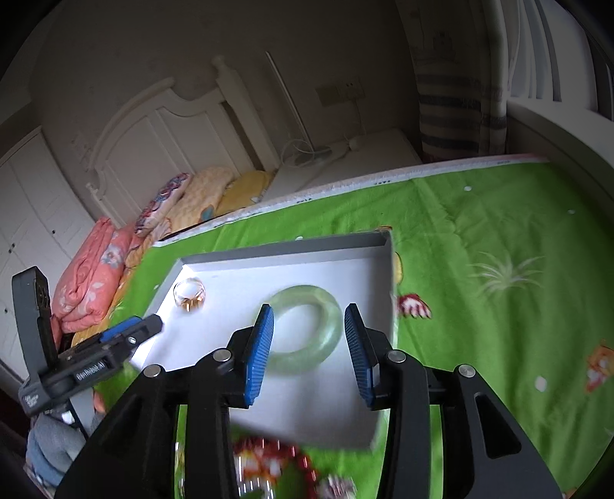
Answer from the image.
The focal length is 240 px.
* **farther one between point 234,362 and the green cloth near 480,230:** the green cloth near 480,230
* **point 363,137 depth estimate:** 812 millimeters
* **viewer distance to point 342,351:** 165 millimeters
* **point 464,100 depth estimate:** 409 millimeters
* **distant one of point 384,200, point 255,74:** point 255,74
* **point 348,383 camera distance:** 145 millimeters
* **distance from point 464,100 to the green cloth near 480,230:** 485 millimeters
